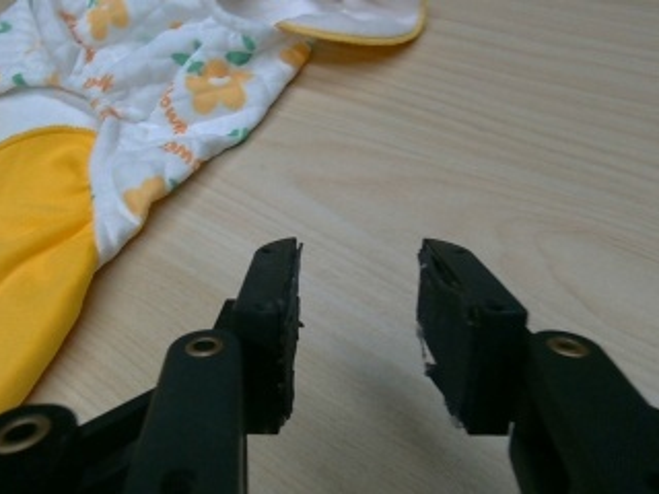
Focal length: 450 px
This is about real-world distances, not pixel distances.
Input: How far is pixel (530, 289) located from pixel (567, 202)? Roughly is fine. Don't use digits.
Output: four centimetres
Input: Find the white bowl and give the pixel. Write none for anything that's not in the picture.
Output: none
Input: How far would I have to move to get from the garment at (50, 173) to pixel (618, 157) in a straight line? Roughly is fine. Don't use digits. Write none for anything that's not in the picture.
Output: twenty-four centimetres
